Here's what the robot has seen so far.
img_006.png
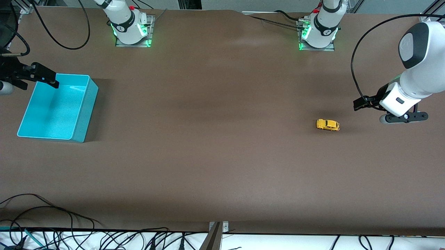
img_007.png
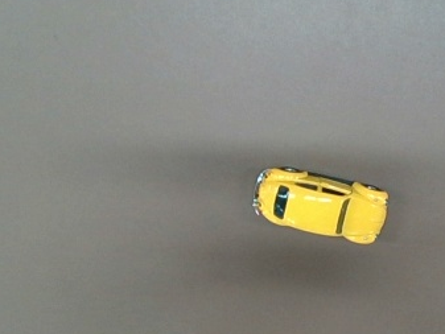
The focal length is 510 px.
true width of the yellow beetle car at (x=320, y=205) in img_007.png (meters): 0.045
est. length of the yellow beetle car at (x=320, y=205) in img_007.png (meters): 0.107
